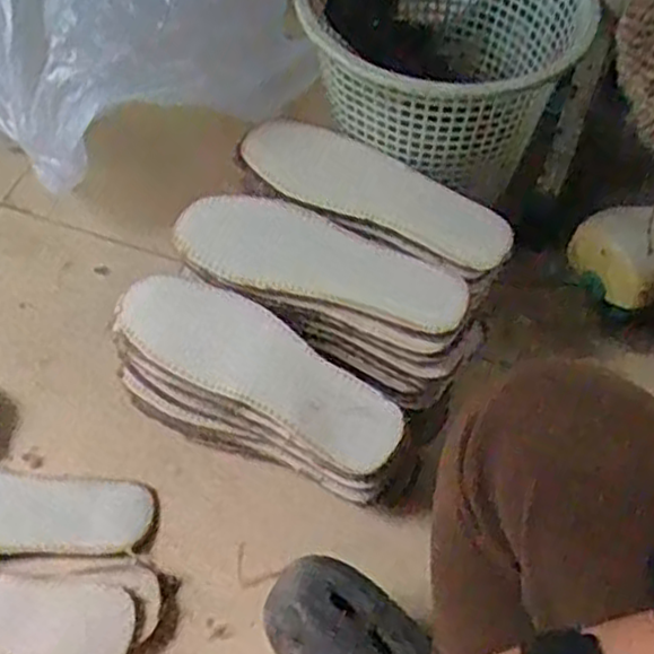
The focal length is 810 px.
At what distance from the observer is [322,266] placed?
0.67 meters

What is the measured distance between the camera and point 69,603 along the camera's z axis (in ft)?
2.02

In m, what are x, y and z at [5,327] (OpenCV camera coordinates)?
(-0.298, 0.000, 0.772)

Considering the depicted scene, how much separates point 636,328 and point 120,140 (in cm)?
56.5

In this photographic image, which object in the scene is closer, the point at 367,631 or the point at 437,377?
the point at 367,631

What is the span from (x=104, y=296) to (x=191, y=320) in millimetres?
202

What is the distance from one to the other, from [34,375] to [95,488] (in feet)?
0.43

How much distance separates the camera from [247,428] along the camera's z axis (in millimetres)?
644

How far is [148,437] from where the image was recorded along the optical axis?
2.310ft

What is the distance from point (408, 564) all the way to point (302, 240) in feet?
0.91

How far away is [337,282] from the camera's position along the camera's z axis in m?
0.66

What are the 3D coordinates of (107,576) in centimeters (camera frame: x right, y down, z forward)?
(-16.5, 18.8, 62.9)

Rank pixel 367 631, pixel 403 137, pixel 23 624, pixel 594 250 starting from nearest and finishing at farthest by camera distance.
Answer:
pixel 367 631 → pixel 23 624 → pixel 403 137 → pixel 594 250

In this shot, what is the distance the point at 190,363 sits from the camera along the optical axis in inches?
23.91

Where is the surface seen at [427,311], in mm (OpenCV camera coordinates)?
(79, -13, 640)

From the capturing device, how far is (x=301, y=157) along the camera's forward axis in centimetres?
68.9

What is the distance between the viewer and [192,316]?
0.63 metres

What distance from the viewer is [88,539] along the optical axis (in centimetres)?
65.6

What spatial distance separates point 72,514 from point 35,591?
6.5 cm

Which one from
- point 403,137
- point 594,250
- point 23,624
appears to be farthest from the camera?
point 594,250

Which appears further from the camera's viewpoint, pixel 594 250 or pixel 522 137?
pixel 594 250

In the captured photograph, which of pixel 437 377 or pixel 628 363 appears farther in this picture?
pixel 628 363

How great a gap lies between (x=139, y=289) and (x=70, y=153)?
0.430ft
